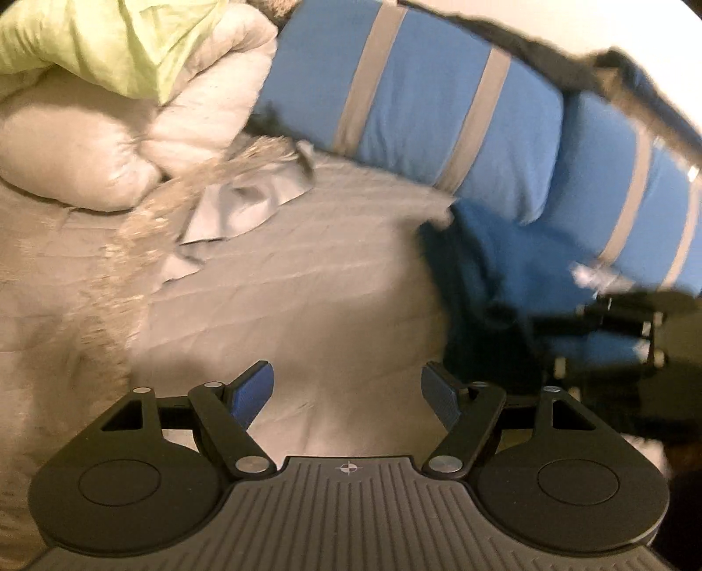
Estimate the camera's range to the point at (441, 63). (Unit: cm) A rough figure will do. That's 44 centimeters.
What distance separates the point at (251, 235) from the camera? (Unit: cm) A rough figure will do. About 34 centimeters.
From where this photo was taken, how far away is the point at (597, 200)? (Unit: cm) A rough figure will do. 49 centimeters from the camera.
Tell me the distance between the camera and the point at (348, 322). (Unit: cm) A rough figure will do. Roughly 29 centimeters.
